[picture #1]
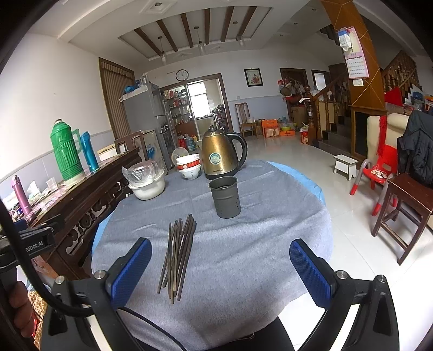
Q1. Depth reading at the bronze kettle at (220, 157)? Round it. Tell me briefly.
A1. 69 cm from the camera.

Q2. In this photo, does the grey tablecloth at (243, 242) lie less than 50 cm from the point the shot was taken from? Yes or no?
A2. yes

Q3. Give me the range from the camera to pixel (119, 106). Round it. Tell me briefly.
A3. Estimated at 241 cm.

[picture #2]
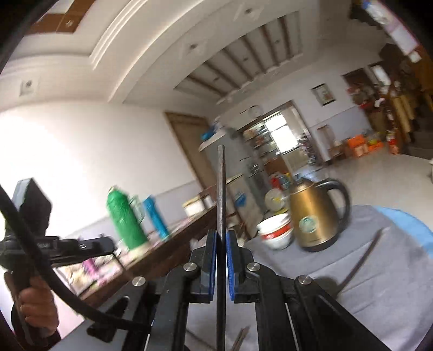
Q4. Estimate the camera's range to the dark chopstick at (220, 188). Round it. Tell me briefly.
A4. 15 cm.

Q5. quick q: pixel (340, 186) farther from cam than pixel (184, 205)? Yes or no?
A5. no

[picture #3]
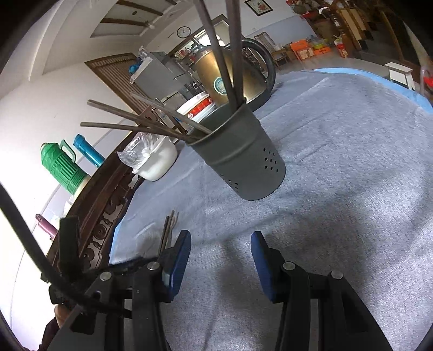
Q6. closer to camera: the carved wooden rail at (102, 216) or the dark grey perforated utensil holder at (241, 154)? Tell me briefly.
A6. The dark grey perforated utensil holder is closest.

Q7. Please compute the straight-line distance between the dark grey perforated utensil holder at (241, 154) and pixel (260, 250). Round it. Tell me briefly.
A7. Around 9 cm, point to point.

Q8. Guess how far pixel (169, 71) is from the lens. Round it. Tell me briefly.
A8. About 217 cm.

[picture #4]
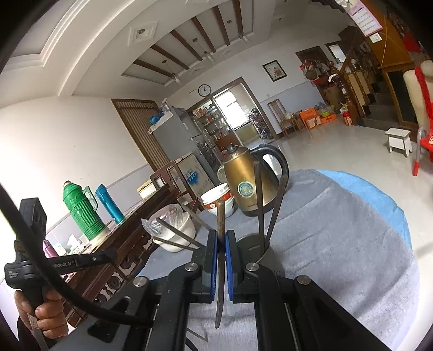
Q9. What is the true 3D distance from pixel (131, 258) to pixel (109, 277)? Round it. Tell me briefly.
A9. It comes to 15 cm.

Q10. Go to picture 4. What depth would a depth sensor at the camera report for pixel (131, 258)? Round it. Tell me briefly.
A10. Roughly 61 cm from the viewpoint.

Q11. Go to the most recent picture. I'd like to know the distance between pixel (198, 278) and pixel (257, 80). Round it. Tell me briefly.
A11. 481 cm

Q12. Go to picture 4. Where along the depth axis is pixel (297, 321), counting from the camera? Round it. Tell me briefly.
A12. The camera is 5 cm from pixel (297, 321).

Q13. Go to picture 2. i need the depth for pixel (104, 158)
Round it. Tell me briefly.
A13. I'd say 152 cm.

